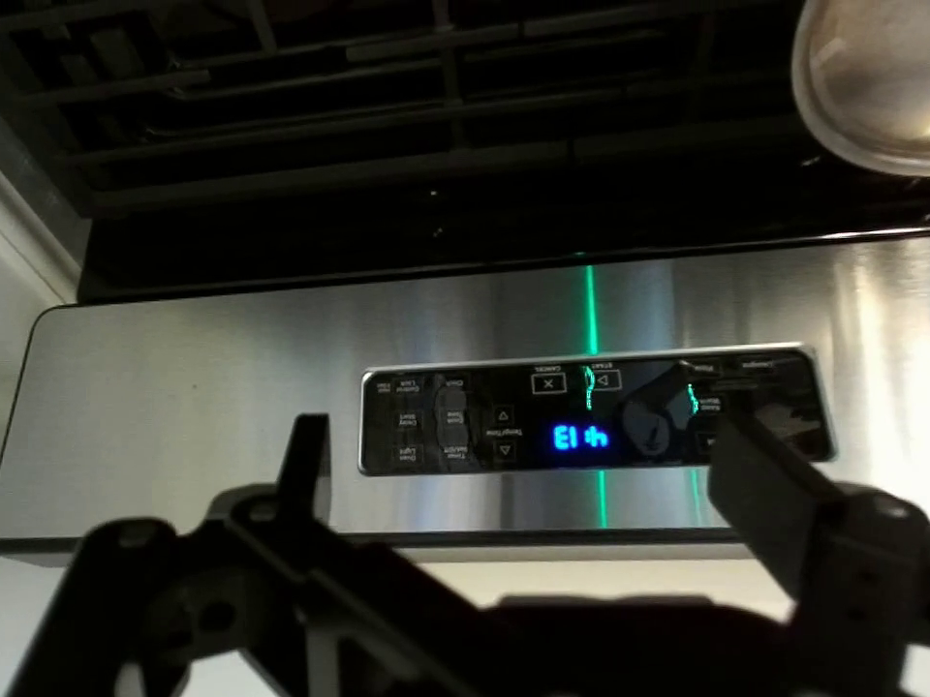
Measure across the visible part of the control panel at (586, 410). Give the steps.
Real size ≈ 25.5 cm
Edges: (360, 419), (821, 401)
Size in pixels = sqrt((821 - 360)^2 + (419 - 401)^2) = 461 px
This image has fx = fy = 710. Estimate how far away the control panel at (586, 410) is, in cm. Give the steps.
Depth = focal length * real size / size in pixels = 710 * 25.5 / 461 = 39.3 cm
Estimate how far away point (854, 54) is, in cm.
30.1
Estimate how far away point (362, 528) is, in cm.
40.6
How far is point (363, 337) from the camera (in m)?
0.447
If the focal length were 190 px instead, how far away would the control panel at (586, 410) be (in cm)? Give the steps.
Depth = focal length * real size / size in pixels = 190 * 25.5 / 461 = 10.5 cm
